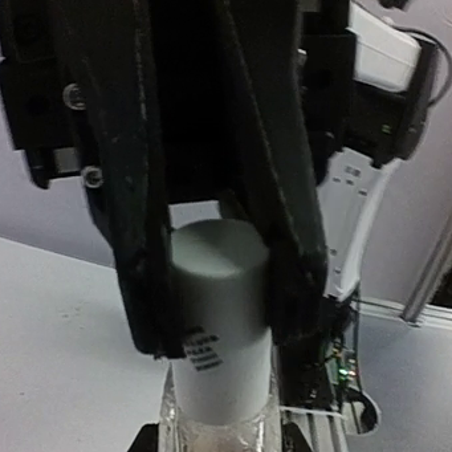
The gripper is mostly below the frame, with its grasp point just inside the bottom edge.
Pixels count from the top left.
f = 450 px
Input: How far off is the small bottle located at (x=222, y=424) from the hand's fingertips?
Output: The gap is 2.5 centimeters.
